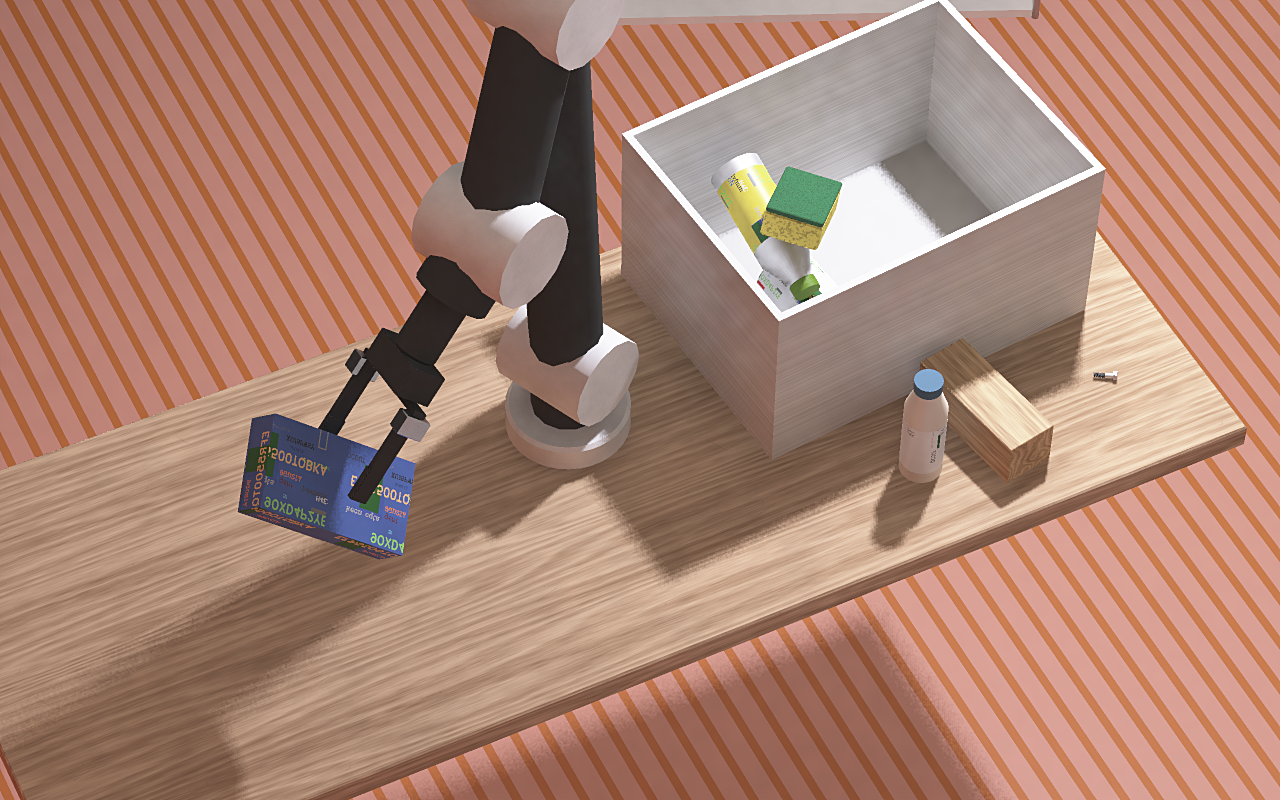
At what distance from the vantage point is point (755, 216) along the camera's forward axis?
13.439ft

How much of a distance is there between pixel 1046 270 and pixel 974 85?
0.231 meters

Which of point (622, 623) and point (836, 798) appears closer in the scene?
point (622, 623)

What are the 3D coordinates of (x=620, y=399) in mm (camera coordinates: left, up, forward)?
(20, 1, 4038)

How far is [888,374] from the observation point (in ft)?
13.373

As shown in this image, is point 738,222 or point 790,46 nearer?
point 738,222

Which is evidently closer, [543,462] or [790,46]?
[543,462]

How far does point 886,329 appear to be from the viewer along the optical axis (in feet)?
13.171

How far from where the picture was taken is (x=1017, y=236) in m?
4.029

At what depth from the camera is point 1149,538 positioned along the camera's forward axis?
5104 mm

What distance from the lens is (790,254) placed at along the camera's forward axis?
4084mm

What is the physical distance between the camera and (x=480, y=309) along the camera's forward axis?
365.8 cm

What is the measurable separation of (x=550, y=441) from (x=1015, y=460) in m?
0.478

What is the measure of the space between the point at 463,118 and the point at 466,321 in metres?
1.431

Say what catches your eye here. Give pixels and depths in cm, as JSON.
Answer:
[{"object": "sponge", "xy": [801, 208], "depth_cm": 403.5}]

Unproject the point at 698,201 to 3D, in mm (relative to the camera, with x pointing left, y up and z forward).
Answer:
(-63, 213, 4199)

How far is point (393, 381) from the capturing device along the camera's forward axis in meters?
3.673

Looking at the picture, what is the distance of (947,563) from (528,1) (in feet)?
5.616
